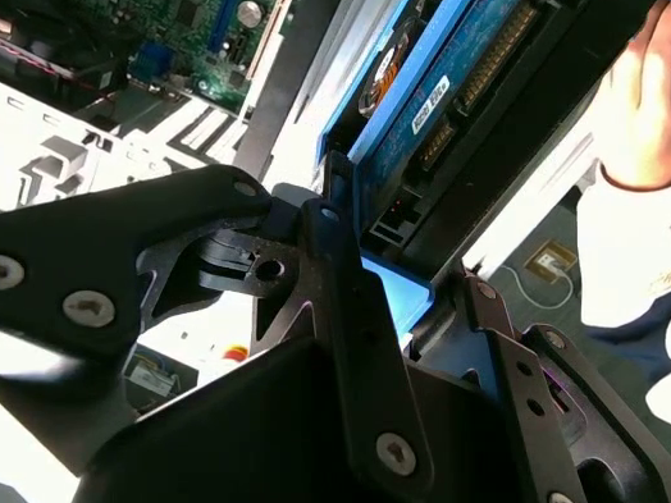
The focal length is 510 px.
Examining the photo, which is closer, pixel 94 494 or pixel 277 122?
pixel 94 494

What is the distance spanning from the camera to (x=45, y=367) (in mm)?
63

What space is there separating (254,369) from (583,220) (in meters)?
0.515

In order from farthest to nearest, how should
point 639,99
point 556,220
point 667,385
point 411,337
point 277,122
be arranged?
point 556,220, point 667,385, point 639,99, point 277,122, point 411,337

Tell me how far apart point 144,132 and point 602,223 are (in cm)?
41.6

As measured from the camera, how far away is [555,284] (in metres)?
1.504

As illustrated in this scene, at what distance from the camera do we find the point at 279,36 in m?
0.274

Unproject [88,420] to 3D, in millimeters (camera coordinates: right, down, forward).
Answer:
(-31, 21, 65)

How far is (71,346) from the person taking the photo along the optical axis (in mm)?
63

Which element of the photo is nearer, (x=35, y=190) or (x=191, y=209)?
(x=191, y=209)

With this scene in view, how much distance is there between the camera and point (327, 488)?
65 millimetres

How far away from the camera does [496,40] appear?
0.343 ft

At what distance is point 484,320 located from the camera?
11.4 cm

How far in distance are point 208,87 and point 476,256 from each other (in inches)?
12.21

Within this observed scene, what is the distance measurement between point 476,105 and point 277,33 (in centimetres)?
19.5

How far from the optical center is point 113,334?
6.6 centimetres

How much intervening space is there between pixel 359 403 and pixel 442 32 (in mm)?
93

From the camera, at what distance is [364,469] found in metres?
0.062

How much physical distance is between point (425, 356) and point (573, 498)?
0.186ft

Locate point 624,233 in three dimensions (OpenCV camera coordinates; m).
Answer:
(0.270, -0.017, 0.462)

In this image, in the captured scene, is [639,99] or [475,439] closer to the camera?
[475,439]

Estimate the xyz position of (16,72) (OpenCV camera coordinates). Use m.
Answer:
(-0.194, -0.109, 0.309)

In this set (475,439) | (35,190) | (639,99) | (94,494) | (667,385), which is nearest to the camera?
(94,494)
